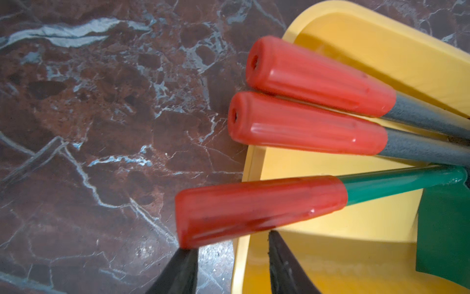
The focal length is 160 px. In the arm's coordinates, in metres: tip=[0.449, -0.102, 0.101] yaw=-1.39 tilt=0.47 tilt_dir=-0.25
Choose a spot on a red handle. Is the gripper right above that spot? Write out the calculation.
Red handle: pixel (287, 70)
Where the gripper would land: (217, 192)
Offset right in the image ≈ 0.024 m
Offset up in the image ≈ 0.085 m
Image right, in the arm's axes = (cos(yaw), sin(yaw)) = (cos(-1.39), sin(-1.39)) = (0.180, -0.984)
Image up, in the arm's axes = (-sin(yaw), cos(yaw)) = (0.984, 0.180)
Move = offset right · image right + offset up · image up = 0.024 · (0.180, -0.984) + 0.085 · (0.984, 0.180) = (0.088, -0.008) m
New position = tip + move = (0.449, -0.102) + (0.088, -0.008) = (0.537, -0.110) m
Distance to move = √(0.088² + (-0.008)²) = 0.088 m
Lined up (within 0.02 m)? 0.088 ≥ 0.02, so no
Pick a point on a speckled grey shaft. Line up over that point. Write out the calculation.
Speckled grey shaft: pixel (413, 112)
Where the gripper would land: (217, 192)
Offset right in the image ≈ 0.146 m
Offset up in the image ≈ 0.073 m
Image right, in the arm's axes = (cos(yaw), sin(yaw)) = (cos(-1.39), sin(-1.39)) = (0.180, -0.984)
Image up, in the arm's axes = (-sin(yaw), cos(yaw)) = (0.984, 0.180)
Move = offset right · image right + offset up · image up = 0.146 · (0.180, -0.984) + 0.073 · (0.984, 0.180) = (0.098, -0.131) m
New position = tip + move = (0.449, -0.102) + (0.098, -0.131) = (0.547, -0.233) m
Distance to move = √(0.098² + (-0.131)²) = 0.164 m
Lined up before moving (within 0.02 m)? 0.164 ≥ 0.02, so no
